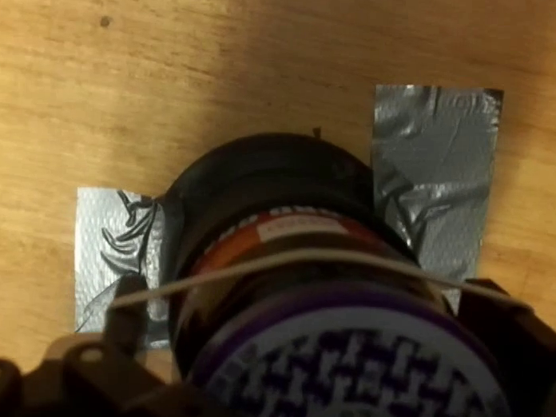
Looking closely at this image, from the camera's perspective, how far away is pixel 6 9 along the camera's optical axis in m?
0.212

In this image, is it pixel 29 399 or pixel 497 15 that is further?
pixel 497 15

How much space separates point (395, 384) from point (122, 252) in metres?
0.147

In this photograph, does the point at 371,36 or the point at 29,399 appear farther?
the point at 371,36

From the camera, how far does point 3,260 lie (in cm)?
23.1

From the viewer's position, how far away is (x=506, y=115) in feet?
0.799

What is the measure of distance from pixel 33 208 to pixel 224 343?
0.149 metres

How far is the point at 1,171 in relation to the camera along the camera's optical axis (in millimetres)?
224

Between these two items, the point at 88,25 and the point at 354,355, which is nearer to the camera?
the point at 354,355

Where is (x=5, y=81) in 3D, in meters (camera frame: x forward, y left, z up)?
(0.217, 0.106, 0.050)

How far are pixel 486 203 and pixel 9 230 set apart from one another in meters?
0.193

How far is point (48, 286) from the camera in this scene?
23.5 centimetres

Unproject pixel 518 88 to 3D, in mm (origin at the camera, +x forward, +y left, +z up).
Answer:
(242, -91, 46)

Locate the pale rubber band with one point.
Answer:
(311, 255)

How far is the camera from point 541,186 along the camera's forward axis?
0.251 m

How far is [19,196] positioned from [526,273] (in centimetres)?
21.0

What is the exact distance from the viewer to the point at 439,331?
0.115m

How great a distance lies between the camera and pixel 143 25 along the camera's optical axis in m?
0.220
